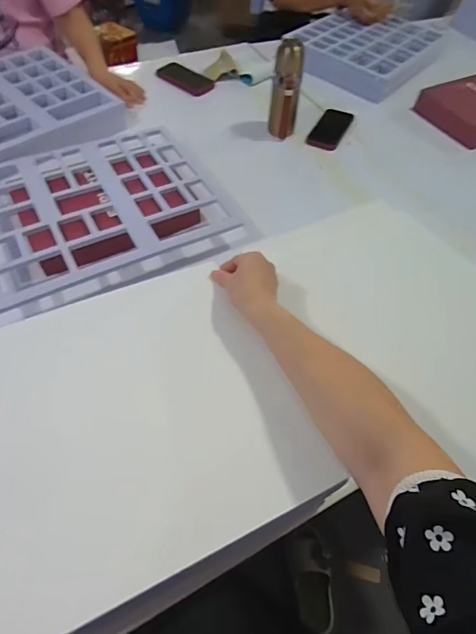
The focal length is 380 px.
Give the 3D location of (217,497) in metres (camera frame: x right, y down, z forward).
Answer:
(-0.027, 0.239, 0.506)

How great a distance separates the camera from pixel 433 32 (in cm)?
124.5

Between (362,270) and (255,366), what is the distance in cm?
39.0

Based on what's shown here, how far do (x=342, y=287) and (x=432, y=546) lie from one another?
55.0 cm

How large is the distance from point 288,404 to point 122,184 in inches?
21.03

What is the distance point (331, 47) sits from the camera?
1121 millimetres

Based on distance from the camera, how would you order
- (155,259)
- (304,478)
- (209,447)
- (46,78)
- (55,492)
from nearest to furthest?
1. (304,478)
2. (55,492)
3. (209,447)
4. (155,259)
5. (46,78)

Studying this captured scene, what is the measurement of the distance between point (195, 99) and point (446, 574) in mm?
1126

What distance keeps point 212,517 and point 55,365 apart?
0.965ft

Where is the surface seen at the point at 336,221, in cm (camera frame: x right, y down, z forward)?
(18.4, -17.9, 71.9)

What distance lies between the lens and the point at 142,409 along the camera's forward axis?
0.533 m

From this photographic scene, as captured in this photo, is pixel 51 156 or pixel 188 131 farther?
pixel 188 131

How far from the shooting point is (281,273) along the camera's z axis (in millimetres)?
750

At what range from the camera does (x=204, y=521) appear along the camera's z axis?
49.3 centimetres

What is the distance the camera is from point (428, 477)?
0.279m

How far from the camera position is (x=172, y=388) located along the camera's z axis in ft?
1.841

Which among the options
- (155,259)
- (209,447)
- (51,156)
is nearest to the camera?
(209,447)

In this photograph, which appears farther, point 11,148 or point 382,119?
point 382,119

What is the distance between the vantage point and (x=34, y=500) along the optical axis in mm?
437

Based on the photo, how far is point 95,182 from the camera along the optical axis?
73.1 cm

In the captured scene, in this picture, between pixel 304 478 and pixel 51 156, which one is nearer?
pixel 304 478

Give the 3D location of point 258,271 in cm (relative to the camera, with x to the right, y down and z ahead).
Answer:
(2.5, -5.7, 47.6)

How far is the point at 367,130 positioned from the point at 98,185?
67.9 cm
